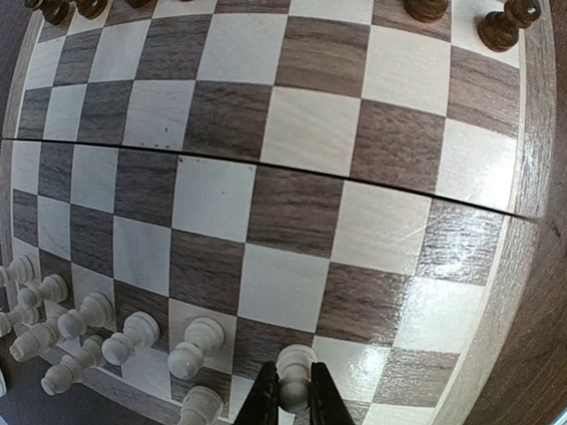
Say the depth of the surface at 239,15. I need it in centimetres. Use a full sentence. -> The estimated depth of the surface at 239,15 from the camera is 9.5cm.
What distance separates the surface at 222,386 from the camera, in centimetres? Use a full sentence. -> The camera sees the surface at 222,386 at a depth of 11.7cm.
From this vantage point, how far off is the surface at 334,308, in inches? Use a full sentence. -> The surface at 334,308 sits 4.1in from the camera.
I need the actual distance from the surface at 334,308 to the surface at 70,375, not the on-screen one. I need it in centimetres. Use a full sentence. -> Between the surface at 334,308 and the surface at 70,375, the distance is 12.2cm.
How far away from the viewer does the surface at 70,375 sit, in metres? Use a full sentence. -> The surface at 70,375 appears at a camera distance of 0.097m.
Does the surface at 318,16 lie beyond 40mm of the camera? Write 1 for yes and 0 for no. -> 1
